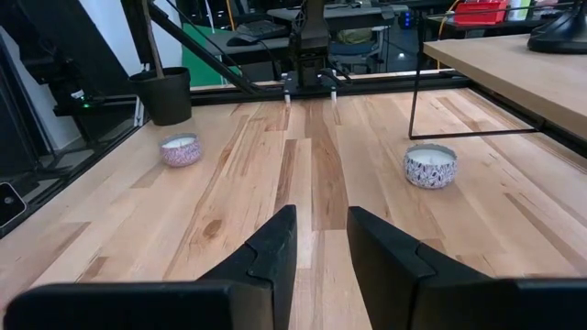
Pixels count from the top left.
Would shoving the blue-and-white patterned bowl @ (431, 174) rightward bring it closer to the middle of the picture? No
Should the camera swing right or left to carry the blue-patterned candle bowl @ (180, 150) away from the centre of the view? Right
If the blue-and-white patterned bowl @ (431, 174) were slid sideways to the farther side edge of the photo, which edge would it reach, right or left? Left
